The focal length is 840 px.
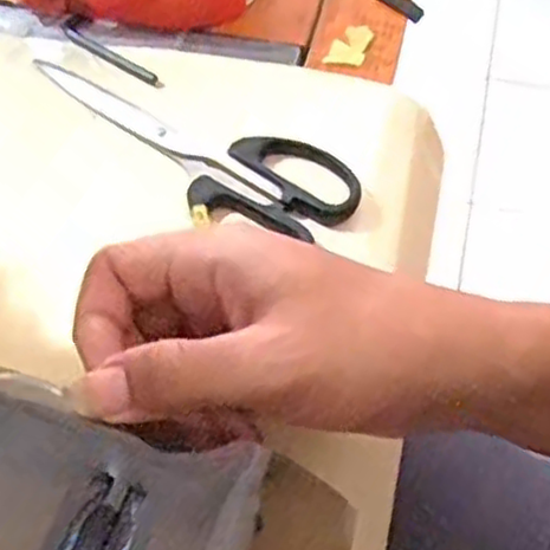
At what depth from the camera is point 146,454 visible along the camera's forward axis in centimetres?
28.0

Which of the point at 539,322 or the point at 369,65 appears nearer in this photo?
the point at 539,322

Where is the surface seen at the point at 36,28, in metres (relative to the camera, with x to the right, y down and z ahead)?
(-0.137, -0.141, 0.476)

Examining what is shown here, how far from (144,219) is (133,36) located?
0.13 meters

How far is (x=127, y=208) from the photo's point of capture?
15.53 inches

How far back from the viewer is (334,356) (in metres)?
0.27

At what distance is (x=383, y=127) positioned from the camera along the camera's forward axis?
429 millimetres

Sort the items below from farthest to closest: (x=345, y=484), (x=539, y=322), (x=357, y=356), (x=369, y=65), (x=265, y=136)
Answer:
(x=369, y=65)
(x=265, y=136)
(x=345, y=484)
(x=539, y=322)
(x=357, y=356)

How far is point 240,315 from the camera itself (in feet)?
0.92

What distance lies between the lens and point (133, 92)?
1.452 feet

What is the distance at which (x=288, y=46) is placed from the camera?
46.1cm

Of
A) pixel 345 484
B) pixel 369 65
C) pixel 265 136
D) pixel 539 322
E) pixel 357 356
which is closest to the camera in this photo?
pixel 357 356

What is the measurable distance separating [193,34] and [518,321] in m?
0.26

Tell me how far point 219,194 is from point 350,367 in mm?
154

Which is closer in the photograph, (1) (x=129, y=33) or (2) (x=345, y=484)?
(2) (x=345, y=484)

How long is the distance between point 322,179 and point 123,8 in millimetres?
155

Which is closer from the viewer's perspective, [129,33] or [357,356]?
[357,356]

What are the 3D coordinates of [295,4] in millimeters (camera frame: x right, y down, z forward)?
(12, -156, 476)

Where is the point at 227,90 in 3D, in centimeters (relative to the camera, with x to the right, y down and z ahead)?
(-2.5, -9.6, 43.4)

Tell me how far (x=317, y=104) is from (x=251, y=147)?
0.04 m

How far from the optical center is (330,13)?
18.97 inches

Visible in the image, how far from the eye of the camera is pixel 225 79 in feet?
1.44

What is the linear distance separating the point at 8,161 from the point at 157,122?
3.01 inches
